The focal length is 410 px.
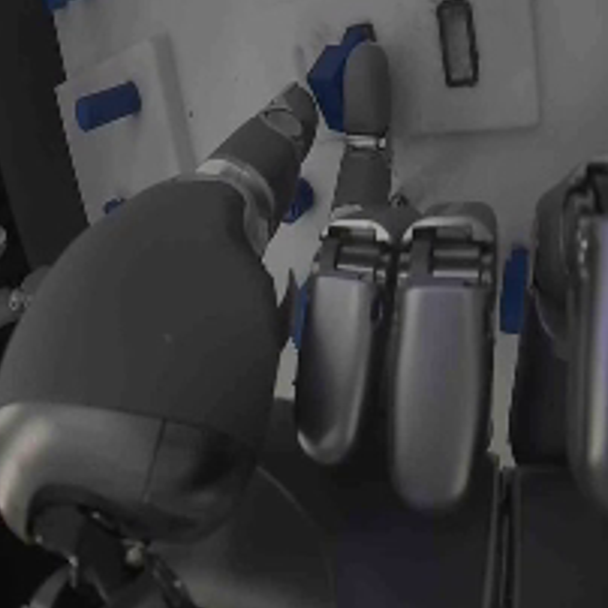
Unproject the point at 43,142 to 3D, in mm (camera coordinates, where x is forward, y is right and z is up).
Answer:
(342, -259, 115)

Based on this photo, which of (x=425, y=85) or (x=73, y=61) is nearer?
(x=425, y=85)

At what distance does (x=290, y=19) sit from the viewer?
0.138 m

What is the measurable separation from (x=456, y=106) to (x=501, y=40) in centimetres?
2.3

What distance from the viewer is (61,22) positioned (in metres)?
0.242

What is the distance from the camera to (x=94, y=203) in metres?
0.284

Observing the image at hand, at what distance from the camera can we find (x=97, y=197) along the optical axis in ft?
0.910

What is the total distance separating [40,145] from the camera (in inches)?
13.75

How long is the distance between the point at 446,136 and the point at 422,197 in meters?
0.022

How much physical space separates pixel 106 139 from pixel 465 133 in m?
0.222

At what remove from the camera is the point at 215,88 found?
18.5 cm

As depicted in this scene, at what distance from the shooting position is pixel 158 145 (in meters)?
0.214

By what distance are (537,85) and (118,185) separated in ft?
0.811

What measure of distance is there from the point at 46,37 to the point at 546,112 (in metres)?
0.357

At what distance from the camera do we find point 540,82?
10.9 centimetres

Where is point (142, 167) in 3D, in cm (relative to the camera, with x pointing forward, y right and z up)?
(23.0, -9.8, 6.3)

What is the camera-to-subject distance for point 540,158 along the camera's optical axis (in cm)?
11.9

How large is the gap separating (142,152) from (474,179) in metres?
0.184

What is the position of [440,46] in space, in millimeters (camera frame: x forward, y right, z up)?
(113, 44, 62)

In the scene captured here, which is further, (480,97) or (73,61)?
(73,61)
